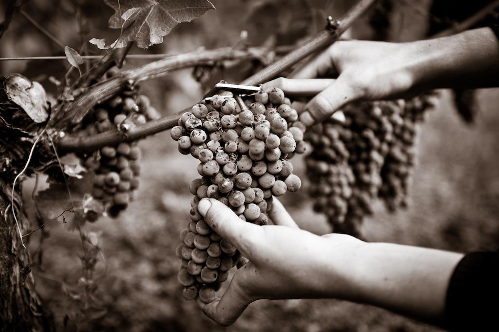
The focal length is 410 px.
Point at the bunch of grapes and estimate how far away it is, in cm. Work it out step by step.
Position in the image: (233, 175)
Endpoints: (191, 298), (263, 91)
Span in the image = sqrt((263 - 191)^2 + (298 - 91)^2) = 219 px
Physical span: about 19.5 cm
Distance from the camera = focal length * physical span / span in the image = 410 * 19.5 / 219 = 36.5 cm
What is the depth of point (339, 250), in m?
0.333
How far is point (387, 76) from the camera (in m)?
0.462
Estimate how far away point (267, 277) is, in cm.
34.1
